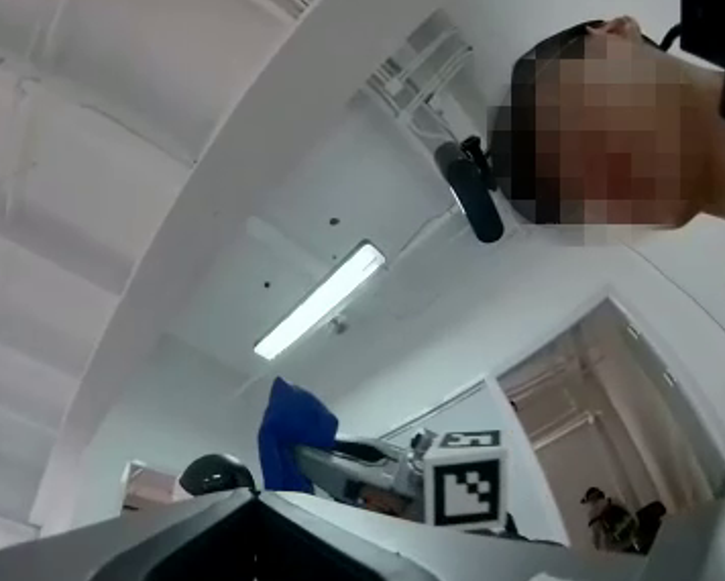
The dome at (216,476) and the point at (108,245): which is further from the camera?
=> The point at (108,245) is the more distant one.
How much more depth does the point at (64,372) have than the point at (121,437)?
=> My estimate is 0.49 m.
Estimate depth: the point at (247,345).
=> The point at (247,345) sits about 3.27 m away.
Okay, the point at (432,251) versus the point at (141,90): which one's closer to the camera?
=> Pretty sure it's the point at (141,90).
